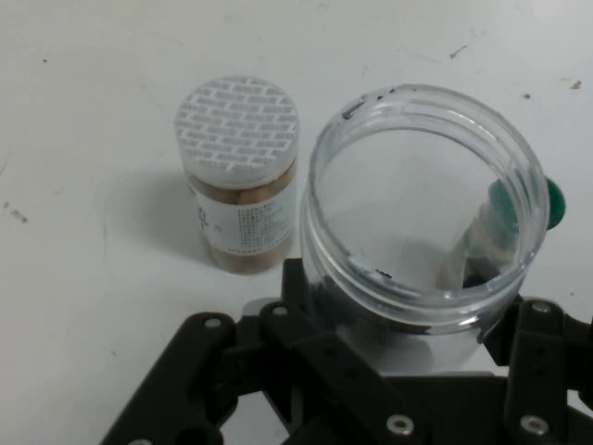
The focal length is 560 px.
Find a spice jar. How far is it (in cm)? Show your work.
Location: (237, 122)
Edge pixels: (189, 187), (295, 161)
Size in pixels = √((295 - 189)² + (187 - 161)²) = 109 px
True size ≈ 5.9 cm
Depth = focal length · true size / size in pixels = 560 · 5.9 / 109 = 30.3 cm
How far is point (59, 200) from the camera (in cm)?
39.9
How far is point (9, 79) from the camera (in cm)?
45.6
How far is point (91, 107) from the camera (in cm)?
44.4
